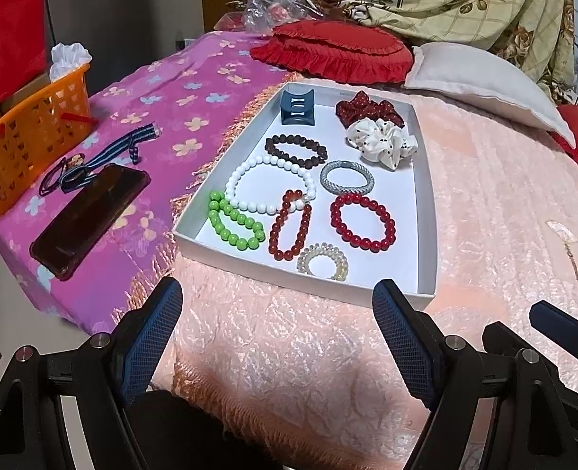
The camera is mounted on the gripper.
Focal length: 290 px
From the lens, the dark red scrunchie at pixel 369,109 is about 14 inches away.
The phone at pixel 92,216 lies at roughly 10 inches from the camera.
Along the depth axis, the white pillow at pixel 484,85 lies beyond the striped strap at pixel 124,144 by 3 inches.
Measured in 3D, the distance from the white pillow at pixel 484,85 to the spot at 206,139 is 22 inches.
